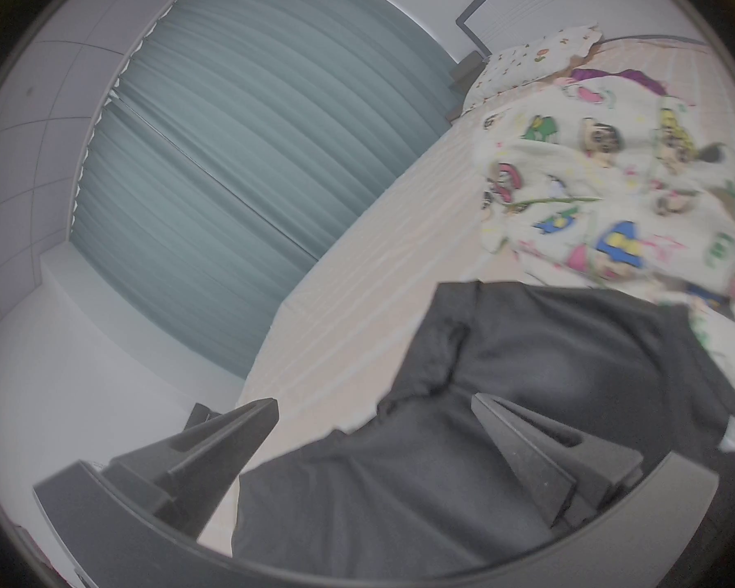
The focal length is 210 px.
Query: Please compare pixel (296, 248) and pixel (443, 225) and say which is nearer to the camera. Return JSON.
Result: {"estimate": "pixel (443, 225)"}
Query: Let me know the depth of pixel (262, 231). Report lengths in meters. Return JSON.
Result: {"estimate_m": 1.38}
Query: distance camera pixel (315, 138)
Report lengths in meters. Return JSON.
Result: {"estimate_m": 1.14}
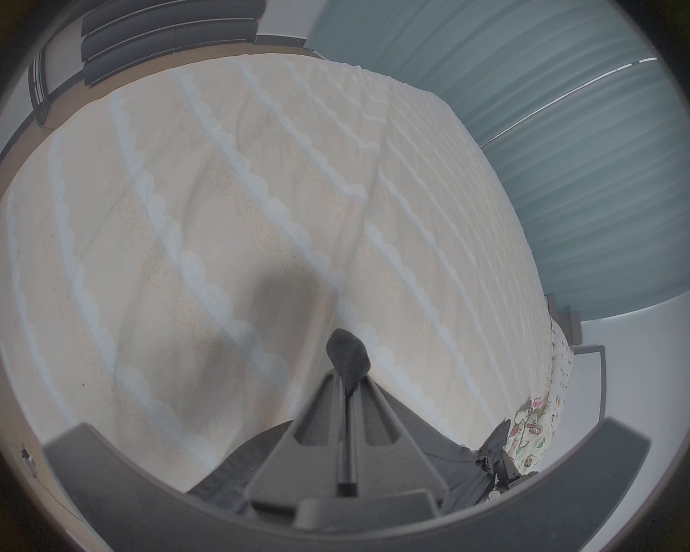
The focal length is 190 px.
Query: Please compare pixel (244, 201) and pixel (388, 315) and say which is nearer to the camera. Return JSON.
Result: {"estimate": "pixel (244, 201)"}
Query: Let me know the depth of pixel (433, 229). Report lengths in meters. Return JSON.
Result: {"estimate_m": 0.24}
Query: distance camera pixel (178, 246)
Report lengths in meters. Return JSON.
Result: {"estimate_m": 0.10}
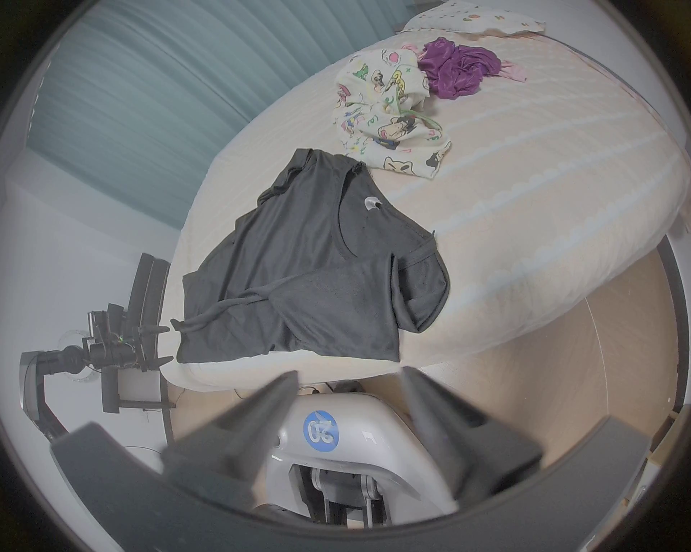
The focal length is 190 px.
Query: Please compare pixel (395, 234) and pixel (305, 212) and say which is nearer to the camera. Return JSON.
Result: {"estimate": "pixel (395, 234)"}
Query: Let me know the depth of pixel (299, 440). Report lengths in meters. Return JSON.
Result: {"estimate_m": 0.35}
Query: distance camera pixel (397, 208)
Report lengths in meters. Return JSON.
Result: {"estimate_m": 0.22}
